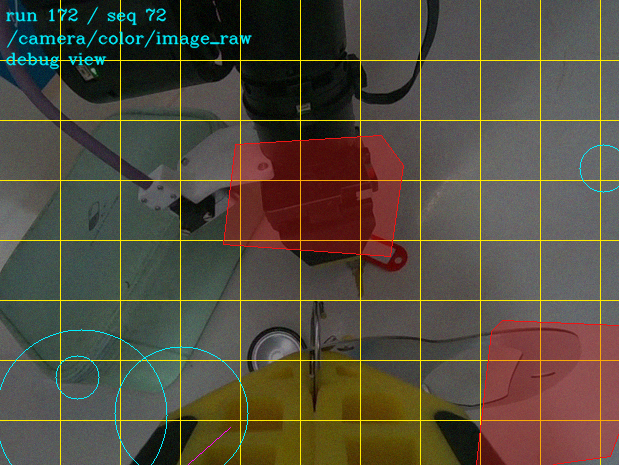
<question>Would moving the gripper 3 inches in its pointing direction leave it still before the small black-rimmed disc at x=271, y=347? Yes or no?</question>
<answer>yes</answer>
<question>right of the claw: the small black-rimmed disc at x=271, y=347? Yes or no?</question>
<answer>no</answer>
